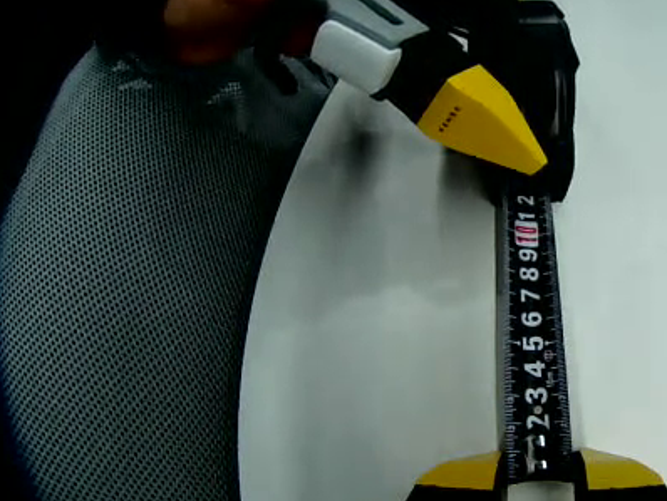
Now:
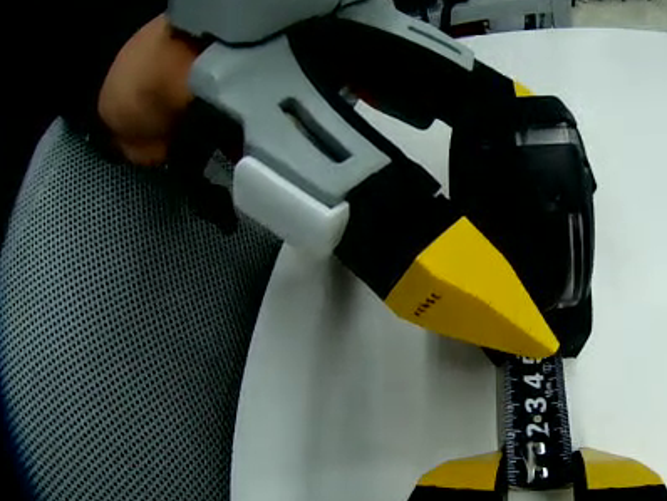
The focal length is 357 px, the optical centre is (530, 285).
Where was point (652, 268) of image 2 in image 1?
[638, 151]
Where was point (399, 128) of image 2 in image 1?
hidden
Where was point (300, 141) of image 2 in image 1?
[368, 12]
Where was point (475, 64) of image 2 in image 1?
out of view
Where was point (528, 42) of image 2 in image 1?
out of view
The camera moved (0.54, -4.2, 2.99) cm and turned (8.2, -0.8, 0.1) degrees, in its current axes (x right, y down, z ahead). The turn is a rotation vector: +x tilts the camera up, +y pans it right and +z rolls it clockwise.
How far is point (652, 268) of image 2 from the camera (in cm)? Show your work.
Same point in image 1: (638, 151)
Lens distortion: too large to triangulate
Estimated depth ≈ 17.1 cm
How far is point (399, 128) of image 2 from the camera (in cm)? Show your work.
Same point in image 1: hidden, so can't triangulate
Estimated depth ≈ 26.0 cm
